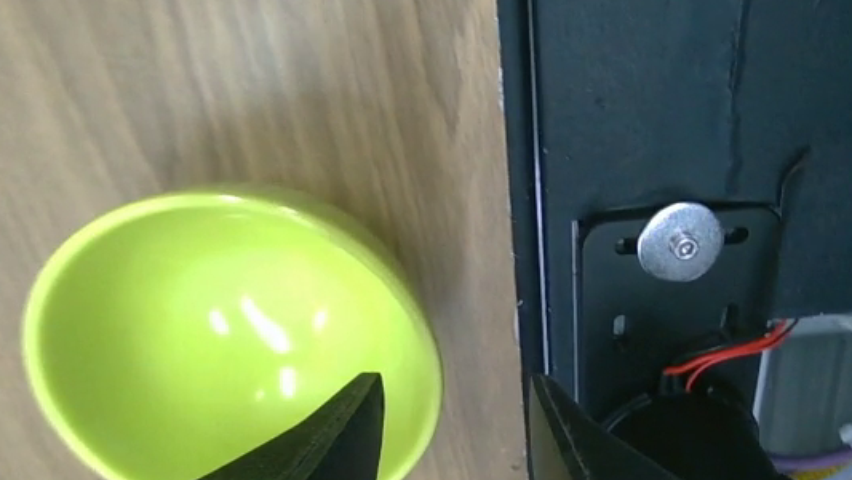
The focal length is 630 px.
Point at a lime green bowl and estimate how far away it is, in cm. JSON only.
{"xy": [208, 333], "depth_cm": 21.1}
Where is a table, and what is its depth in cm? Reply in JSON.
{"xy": [208, 44], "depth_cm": 18.4}
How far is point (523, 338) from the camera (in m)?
0.242
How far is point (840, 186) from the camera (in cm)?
21.3
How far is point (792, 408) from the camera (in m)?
0.273
